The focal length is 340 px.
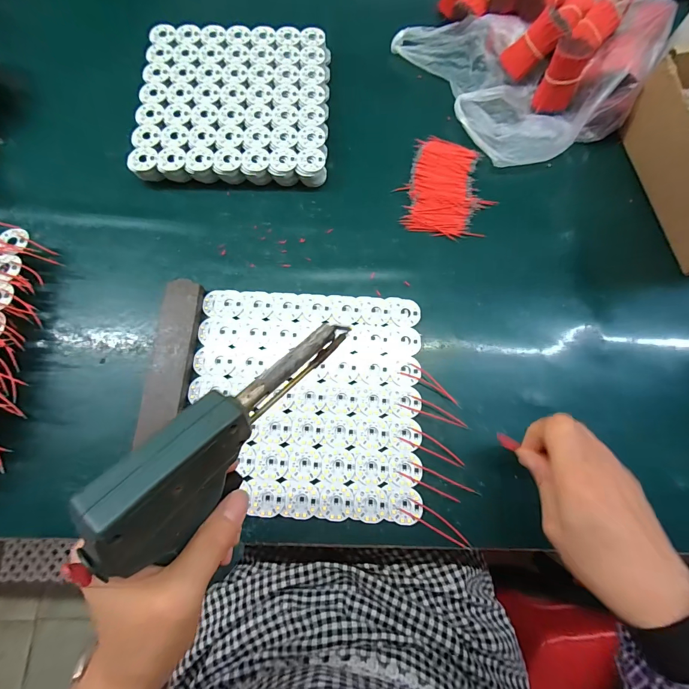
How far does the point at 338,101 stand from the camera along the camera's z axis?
1.421 feet

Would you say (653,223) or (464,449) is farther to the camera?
(653,223)

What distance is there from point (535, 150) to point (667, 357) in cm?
27.2

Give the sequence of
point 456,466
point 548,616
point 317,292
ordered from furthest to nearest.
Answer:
1. point 548,616
2. point 317,292
3. point 456,466

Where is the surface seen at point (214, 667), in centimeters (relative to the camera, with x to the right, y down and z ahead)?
(-12.9, 32.0, 34.0)

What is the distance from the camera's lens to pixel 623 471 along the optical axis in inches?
9.80

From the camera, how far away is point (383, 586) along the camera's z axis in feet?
1.17

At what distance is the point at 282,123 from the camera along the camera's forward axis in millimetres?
392

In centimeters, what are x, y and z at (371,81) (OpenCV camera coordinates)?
(3.5, -34.0, 44.2)

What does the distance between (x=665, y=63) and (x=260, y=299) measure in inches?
18.76

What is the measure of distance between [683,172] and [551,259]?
0.14 m

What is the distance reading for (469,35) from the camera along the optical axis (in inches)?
17.11

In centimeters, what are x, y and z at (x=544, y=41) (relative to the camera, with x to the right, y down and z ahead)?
(22.7, -34.4, 38.9)

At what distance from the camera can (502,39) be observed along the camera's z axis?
1.411ft

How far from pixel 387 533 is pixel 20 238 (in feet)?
1.49

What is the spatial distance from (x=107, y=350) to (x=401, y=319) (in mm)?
300

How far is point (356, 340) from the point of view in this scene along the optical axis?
349 millimetres

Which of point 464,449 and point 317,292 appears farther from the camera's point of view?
point 317,292

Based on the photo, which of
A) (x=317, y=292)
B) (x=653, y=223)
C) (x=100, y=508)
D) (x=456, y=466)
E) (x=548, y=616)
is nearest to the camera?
(x=100, y=508)

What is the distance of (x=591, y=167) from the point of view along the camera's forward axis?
0.44 m

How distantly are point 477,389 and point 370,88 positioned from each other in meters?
0.40

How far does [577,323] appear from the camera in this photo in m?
0.36

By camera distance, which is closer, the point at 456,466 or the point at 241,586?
the point at 456,466
